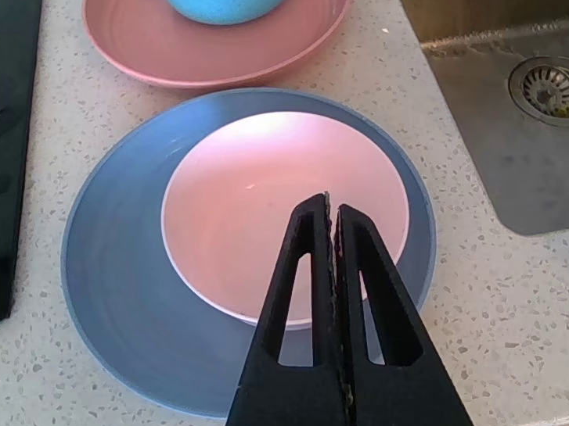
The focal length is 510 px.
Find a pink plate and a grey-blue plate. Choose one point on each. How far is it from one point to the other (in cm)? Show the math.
Pink plate: at (281, 156), depth ≈ 28.2 cm
Grey-blue plate: at (170, 345), depth ≈ 25.7 cm
Offset across the image ≈ 11.5 cm
Depth offset = 28.2 - 25.7 = 2.5 cm
Total distance = √(offset across the image² + depth offset²) = √(11.5² + 2.5²) = 11.8 cm
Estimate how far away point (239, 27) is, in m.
0.374
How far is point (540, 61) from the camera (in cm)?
64.1
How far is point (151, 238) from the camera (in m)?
0.290
